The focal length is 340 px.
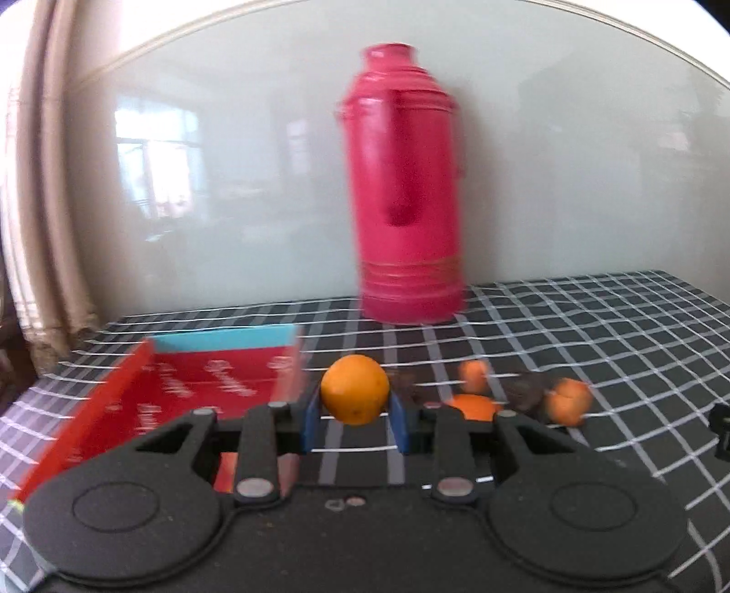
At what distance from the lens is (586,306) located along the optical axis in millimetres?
398

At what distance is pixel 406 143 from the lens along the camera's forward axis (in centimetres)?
33.5

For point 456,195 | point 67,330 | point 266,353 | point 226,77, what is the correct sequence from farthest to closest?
point 67,330
point 226,77
point 456,195
point 266,353

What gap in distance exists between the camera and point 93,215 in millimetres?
526

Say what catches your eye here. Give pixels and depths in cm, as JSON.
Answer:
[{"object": "small orange chunk", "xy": [474, 376], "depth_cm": 26.8}, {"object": "red thermos", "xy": [406, 191], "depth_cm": 35.0}, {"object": "open red box", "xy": [200, 392], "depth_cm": 30.5}, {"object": "checked tablecloth", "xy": [616, 365], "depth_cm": 26.7}]

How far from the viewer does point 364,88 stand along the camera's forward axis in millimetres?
330

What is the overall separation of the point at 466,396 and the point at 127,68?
0.778 m

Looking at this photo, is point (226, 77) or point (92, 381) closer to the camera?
point (92, 381)

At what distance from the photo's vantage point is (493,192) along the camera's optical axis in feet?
1.614

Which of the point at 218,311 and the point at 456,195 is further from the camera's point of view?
the point at 218,311

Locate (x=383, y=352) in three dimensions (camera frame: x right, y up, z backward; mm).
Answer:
(27, -47, -360)

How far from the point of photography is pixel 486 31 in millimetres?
394

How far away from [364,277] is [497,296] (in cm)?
19.7

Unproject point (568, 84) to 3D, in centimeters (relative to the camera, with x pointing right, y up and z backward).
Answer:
(36.9, 39.2, -41.1)

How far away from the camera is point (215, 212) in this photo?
1.715 ft

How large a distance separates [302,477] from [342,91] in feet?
1.675

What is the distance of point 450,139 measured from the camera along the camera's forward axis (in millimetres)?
361

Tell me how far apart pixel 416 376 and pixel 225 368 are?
186 millimetres
